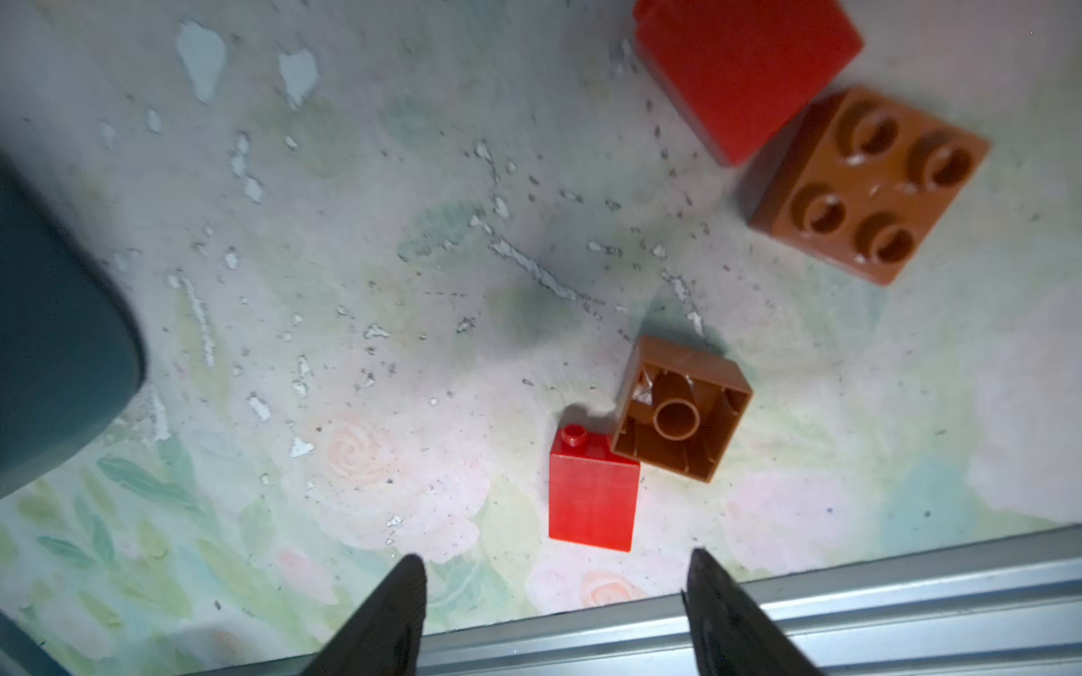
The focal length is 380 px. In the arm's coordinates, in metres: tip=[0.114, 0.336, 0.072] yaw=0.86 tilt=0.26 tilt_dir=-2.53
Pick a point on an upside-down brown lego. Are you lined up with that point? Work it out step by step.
Upside-down brown lego: pixel (682, 407)
Where the gripper would land: (575, 460)
Offset right in the picture: about 0.032 m
Offset up in the picture: about 0.025 m
Picture right, in the arm's axes = (cos(yaw), sin(yaw)) = (cos(0.86), sin(0.86)) = (0.652, 0.758)
Picture up, in the arm's axes = (-sin(yaw), cos(yaw)) = (-0.758, 0.652)
Move = offset right * picture right + offset up * picture up = 0.032 * (0.652, 0.758) + 0.025 * (-0.758, 0.652) = (0.002, 0.041) m
New position = tip + move = (0.114, 0.336) + (0.002, 0.041) = (0.116, 0.377) m
Distance to move = sqrt(0.002^2 + 0.041^2) = 0.041 m
Lined up (within 0.02 m)? 0.041 >= 0.02, so no
